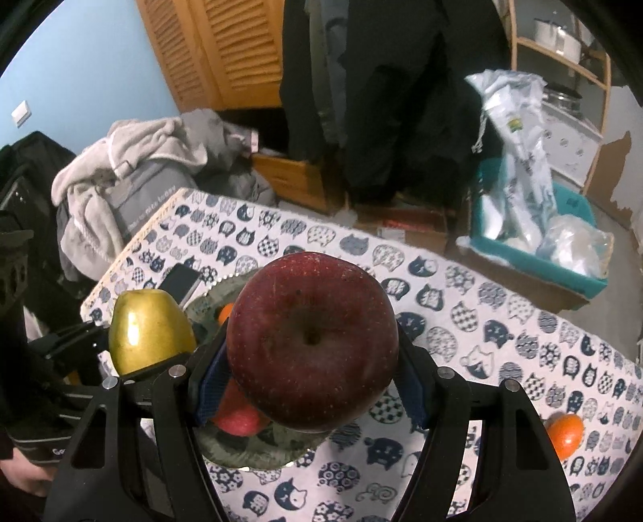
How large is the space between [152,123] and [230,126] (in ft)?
1.357

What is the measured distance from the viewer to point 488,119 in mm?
279

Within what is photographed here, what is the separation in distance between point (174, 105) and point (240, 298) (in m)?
1.258

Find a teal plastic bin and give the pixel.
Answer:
[533, 260]

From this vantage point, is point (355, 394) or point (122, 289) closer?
point (355, 394)

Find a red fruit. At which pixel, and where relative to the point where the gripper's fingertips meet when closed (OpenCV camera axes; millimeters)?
[237, 418], offset (-67, 107, 55)

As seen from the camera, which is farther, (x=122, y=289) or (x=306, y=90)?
(x=306, y=90)

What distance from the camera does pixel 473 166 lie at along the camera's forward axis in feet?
1.364

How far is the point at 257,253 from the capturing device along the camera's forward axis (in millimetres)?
394

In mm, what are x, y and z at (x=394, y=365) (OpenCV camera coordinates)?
(30, 38, 80)

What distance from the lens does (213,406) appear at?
0.072 meters

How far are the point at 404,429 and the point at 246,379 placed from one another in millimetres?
210

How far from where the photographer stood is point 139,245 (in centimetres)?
45.6

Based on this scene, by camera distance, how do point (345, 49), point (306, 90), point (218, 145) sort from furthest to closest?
point (218, 145), point (306, 90), point (345, 49)

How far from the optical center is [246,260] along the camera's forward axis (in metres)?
0.394

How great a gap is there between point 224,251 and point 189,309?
120 millimetres

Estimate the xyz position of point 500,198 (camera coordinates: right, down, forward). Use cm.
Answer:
(37.6, -12.1, 37.5)

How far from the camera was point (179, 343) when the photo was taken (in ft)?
0.416

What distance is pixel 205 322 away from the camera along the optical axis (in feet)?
1.120
